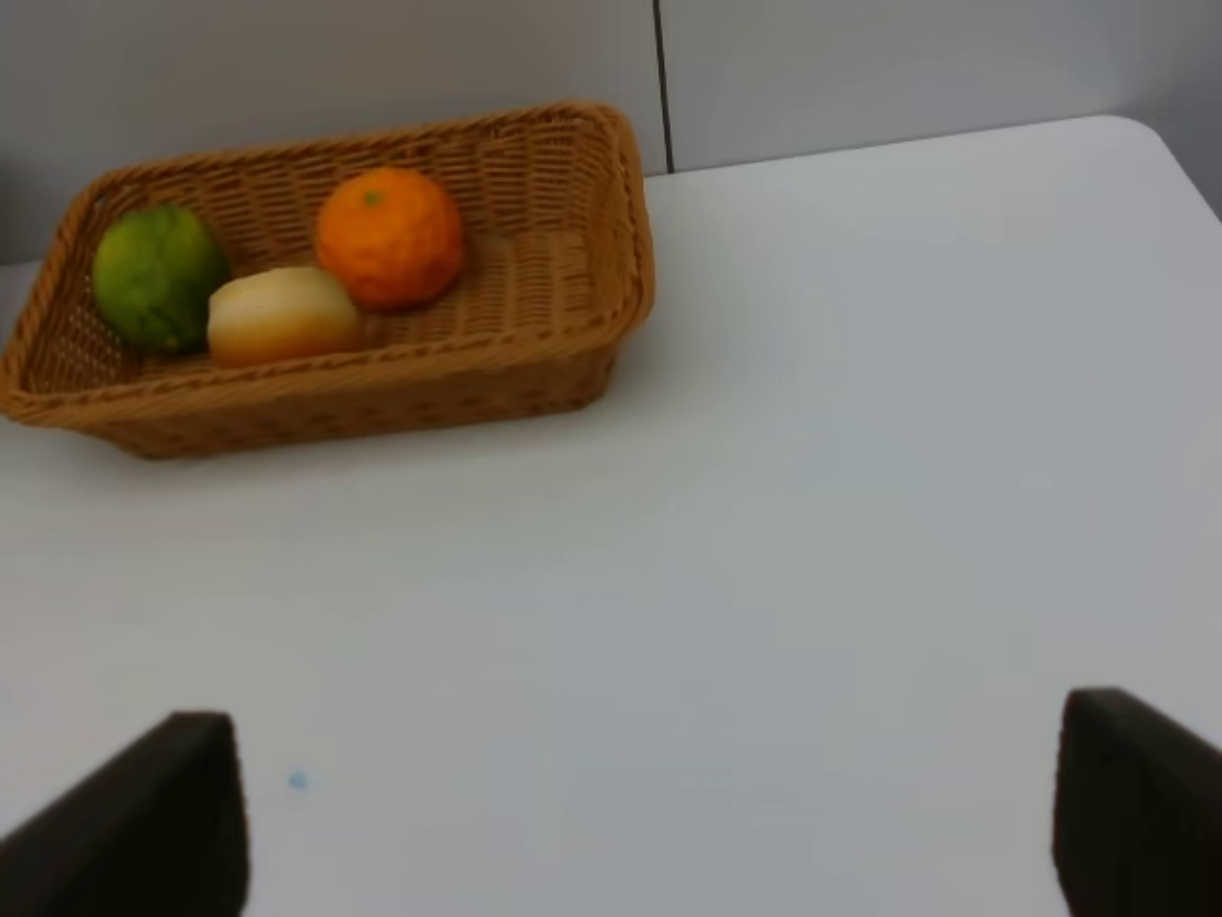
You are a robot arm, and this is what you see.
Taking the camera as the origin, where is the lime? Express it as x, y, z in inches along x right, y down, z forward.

-8.5, -3.8, 21.8

